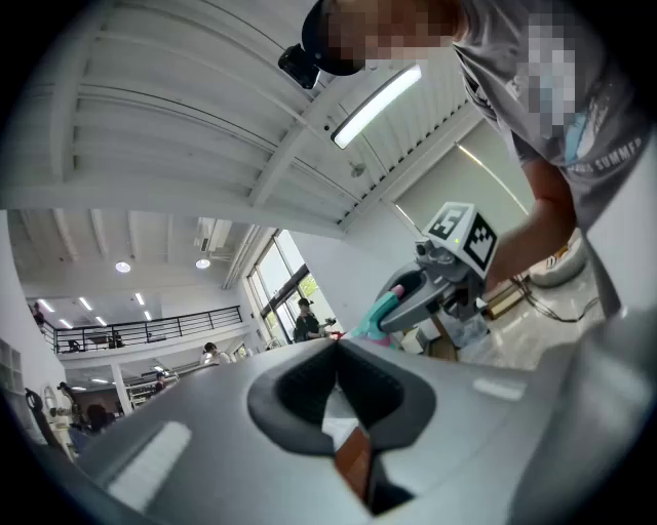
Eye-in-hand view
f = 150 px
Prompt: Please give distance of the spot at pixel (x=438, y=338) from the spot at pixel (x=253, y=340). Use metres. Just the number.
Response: 6.4

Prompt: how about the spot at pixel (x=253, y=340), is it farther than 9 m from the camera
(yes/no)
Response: No

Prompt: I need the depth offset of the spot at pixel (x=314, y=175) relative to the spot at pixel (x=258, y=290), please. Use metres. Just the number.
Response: -4.0

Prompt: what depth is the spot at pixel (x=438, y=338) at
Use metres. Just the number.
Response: 2.2

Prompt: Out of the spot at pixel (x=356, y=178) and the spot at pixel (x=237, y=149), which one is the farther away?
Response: spot at pixel (x=356, y=178)

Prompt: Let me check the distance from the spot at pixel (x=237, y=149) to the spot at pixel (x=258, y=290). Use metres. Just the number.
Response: 5.6

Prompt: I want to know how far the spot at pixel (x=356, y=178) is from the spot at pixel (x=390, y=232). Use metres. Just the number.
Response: 1.1

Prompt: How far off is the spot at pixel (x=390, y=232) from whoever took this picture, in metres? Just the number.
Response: 2.8

